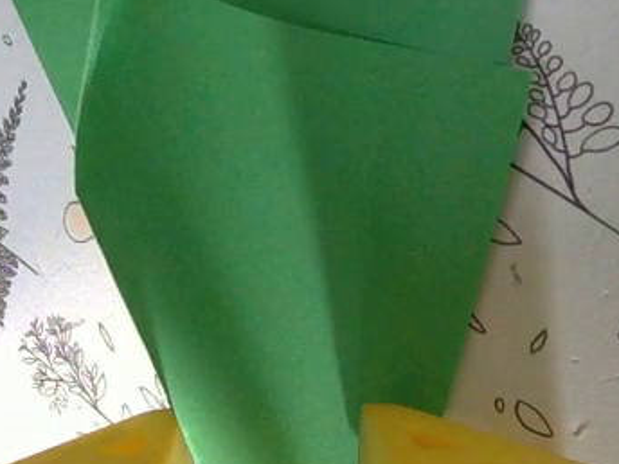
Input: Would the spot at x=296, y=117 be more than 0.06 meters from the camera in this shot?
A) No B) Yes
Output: B
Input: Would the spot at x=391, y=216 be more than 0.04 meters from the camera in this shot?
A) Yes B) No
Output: A
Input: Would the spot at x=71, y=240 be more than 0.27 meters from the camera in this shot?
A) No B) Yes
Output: A
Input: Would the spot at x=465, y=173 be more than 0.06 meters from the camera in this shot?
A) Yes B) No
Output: A
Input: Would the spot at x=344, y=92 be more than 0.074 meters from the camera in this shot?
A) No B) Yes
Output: B
